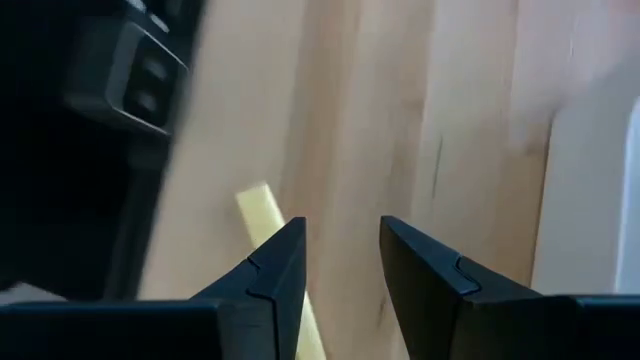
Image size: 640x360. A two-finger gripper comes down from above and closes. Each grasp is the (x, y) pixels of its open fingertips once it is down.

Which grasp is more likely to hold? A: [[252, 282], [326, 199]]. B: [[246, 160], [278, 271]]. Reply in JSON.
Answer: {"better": "B", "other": "misses"}

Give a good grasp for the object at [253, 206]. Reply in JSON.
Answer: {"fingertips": [[230, 226], [297, 199]]}

